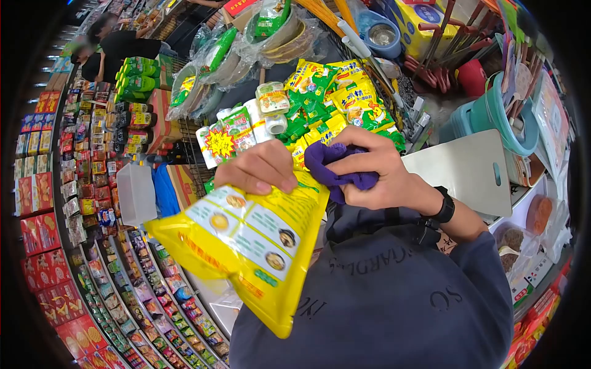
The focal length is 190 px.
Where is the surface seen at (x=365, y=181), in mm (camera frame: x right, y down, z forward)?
(82, -3, 207)

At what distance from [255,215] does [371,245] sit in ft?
0.862

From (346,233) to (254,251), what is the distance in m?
0.324

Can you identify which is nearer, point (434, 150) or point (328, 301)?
point (328, 301)

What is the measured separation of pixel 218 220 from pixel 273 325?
89 mm

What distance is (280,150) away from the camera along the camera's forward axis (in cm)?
19.2

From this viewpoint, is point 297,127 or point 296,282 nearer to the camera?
point 296,282

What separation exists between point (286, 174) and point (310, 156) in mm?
41

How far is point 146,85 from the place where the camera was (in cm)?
65.1

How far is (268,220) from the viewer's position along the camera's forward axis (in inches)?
5.62

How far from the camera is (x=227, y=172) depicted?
163 millimetres

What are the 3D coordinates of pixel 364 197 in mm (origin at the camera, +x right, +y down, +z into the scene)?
(81, 15, 208)

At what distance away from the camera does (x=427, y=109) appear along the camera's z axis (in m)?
1.003

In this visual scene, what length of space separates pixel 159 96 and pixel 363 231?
1.059m

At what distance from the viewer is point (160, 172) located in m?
0.755

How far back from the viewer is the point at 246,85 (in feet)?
2.565

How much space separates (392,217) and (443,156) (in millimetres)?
618

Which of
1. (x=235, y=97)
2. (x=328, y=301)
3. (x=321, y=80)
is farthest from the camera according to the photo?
(x=235, y=97)

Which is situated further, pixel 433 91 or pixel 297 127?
pixel 433 91

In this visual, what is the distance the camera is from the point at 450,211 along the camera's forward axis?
0.728 ft

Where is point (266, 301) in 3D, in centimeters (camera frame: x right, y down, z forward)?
(-1.9, 8.3, 11.5)

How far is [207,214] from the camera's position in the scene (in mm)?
135

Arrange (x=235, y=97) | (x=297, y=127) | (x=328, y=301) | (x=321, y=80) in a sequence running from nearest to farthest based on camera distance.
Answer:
(x=328, y=301), (x=321, y=80), (x=297, y=127), (x=235, y=97)
